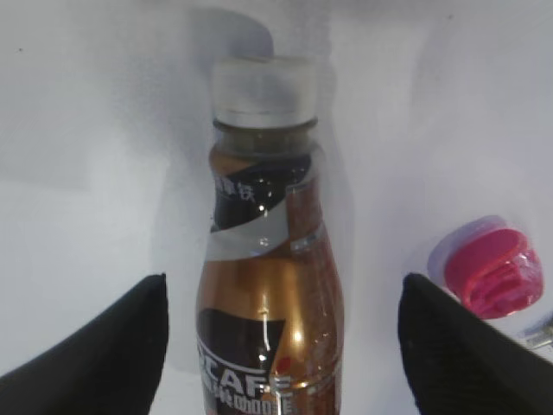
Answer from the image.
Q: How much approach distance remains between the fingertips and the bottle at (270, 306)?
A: 1.2cm
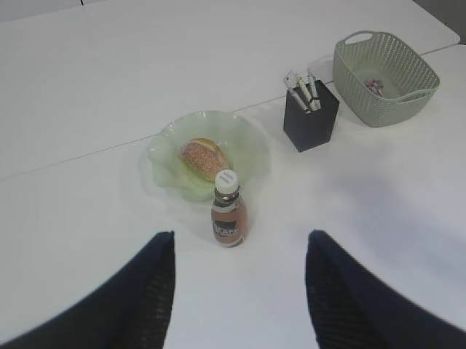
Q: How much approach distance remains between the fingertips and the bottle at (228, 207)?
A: 35.5cm
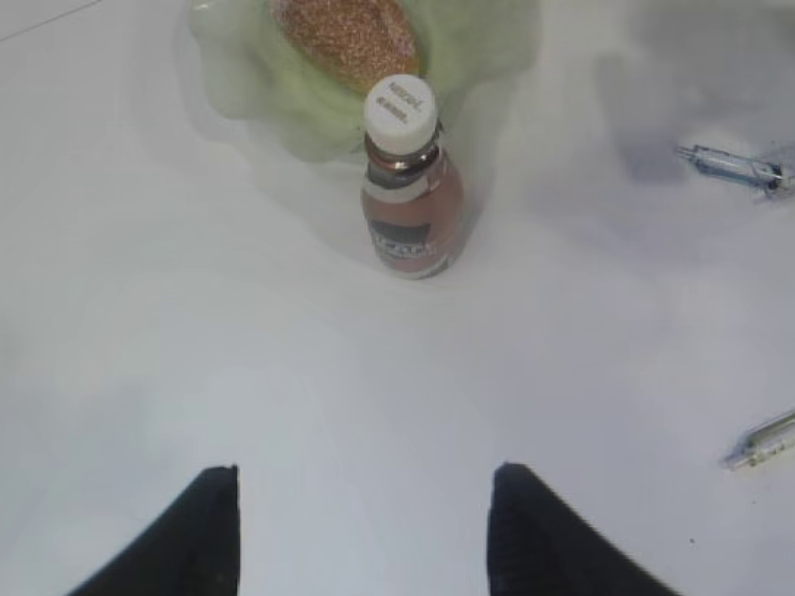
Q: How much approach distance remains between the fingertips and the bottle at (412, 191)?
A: 25.7cm
